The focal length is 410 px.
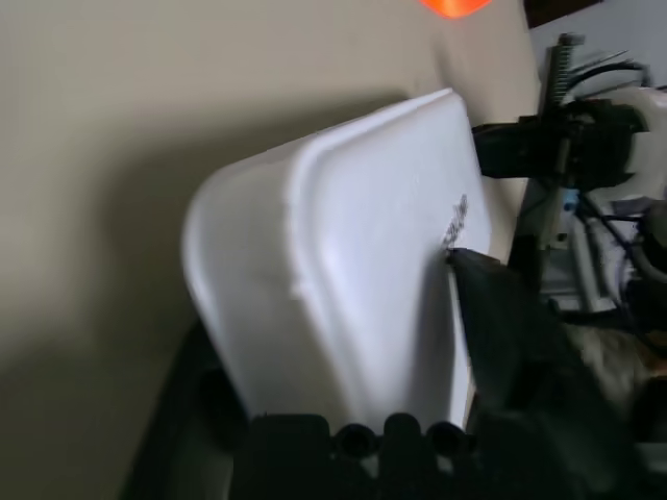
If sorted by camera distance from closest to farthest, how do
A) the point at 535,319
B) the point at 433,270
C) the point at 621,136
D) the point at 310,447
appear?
the point at 310,447 < the point at 535,319 < the point at 433,270 < the point at 621,136

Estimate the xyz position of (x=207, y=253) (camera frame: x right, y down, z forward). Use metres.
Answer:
(-0.024, 0.000, 0.078)

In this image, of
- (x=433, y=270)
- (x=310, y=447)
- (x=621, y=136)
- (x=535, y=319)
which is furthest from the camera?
(x=621, y=136)

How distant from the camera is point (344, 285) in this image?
0.079 meters

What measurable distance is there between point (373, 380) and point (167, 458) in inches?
1.52

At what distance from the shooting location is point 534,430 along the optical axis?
0.063 meters

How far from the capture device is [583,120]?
240mm

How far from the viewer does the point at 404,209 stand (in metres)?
0.113

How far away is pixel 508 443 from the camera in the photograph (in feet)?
0.202

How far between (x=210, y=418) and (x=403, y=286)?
0.052m

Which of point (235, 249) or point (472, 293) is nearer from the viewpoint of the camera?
point (235, 249)

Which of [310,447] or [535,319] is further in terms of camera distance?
[535,319]

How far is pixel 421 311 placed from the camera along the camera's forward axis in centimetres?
10.7

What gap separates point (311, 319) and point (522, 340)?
44 millimetres

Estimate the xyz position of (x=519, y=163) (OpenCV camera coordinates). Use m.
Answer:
(0.115, -0.056, 0.254)

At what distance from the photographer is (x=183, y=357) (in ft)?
0.268

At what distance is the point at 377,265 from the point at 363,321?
0.053 ft

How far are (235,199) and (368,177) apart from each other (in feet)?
0.116

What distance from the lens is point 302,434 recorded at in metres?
0.063

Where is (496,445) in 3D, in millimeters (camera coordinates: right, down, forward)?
(24, 29, 61)

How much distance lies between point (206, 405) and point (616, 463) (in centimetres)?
6.9

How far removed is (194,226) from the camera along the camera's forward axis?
0.079m
